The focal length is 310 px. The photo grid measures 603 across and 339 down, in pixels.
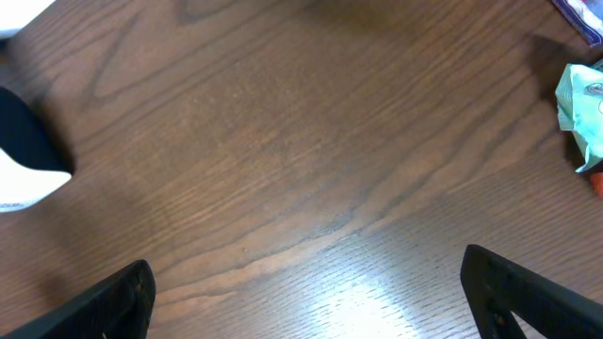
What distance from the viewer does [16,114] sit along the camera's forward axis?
0.984ft

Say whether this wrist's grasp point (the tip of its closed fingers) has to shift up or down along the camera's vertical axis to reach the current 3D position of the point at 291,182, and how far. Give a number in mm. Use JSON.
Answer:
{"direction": "up", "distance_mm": 22}

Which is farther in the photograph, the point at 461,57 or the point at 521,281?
the point at 461,57

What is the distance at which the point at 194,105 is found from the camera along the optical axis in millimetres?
290

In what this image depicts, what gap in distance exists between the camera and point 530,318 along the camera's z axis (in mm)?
66

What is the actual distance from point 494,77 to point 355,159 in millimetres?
125

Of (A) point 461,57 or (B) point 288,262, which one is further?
(B) point 288,262

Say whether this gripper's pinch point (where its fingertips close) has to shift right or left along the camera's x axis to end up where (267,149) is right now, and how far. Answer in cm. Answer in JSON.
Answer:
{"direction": "left", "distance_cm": 2.9}

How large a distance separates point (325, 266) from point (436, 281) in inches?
3.77

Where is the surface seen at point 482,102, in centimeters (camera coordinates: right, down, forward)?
(14.6, -5.2, 24.1)

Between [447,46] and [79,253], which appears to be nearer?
[447,46]

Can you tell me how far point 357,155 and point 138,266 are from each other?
0.205 m

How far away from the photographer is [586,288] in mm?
238

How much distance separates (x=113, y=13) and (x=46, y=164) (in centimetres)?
16.3

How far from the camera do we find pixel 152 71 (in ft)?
0.971

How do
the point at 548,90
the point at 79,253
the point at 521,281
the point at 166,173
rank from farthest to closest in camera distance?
the point at 79,253 → the point at 166,173 → the point at 548,90 → the point at 521,281

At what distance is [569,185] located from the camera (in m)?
0.234

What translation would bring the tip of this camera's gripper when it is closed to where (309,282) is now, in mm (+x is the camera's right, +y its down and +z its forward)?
(10, 71, 189)

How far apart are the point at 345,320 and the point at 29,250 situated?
0.359 metres

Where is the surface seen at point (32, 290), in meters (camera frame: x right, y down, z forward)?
(-0.308, 0.141, 0.350)

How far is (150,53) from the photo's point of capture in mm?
295

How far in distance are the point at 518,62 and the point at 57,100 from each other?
435 millimetres

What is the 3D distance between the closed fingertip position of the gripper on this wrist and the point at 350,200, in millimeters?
180

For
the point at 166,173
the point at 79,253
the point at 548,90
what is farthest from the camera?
the point at 79,253

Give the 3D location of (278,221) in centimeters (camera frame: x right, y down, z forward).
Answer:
(-1.9, 5.0, 28.4)

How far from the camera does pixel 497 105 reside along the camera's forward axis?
239mm

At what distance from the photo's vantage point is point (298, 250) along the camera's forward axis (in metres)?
0.283
